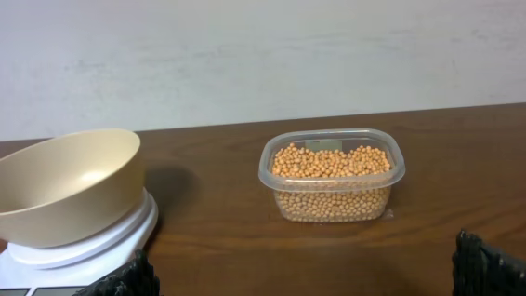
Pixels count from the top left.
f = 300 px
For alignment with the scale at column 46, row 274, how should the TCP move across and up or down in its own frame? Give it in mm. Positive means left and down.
(+244, +147)
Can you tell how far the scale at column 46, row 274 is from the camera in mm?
294
